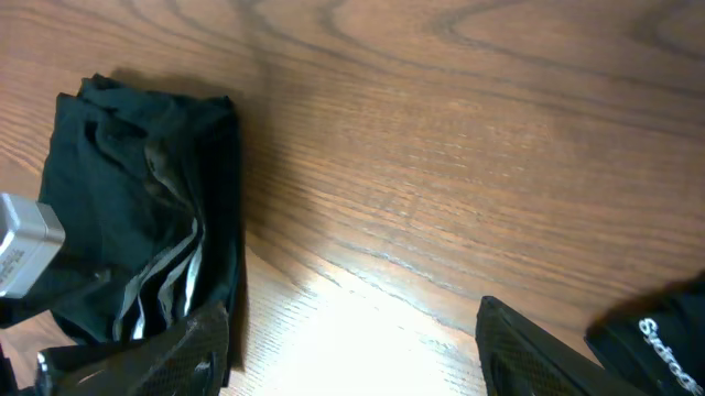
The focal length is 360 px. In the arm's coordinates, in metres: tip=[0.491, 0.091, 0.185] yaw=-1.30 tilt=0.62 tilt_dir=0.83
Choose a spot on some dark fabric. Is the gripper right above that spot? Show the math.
Dark fabric: at (647, 342)
Spot straight below the gripper: (439, 262)
Offset right in the picture ≈ 0.121 m
Offset up in the picture ≈ -0.040 m
Picture right, in the arm's axes = (cos(yaw), sin(yaw)) = (cos(-1.30), sin(-1.30)) = (0.267, -0.964)
Picture up, in the arm's axes = (-sin(yaw), cos(yaw)) = (0.964, 0.267)
Move = offset right × picture right + offset up × picture up = 0.121 × (0.267, -0.964) + (-0.040) × (0.964, 0.267) = (-0.006, -0.127) m
Target = tip + move = (0.491, 0.091) + (-0.006, -0.127) = (0.485, -0.036) m
Distance to move = √((-0.006)² + (-0.127)²) = 0.127 m
Lined up (within 0.02 m)? 0.127 ≥ 0.02, so no
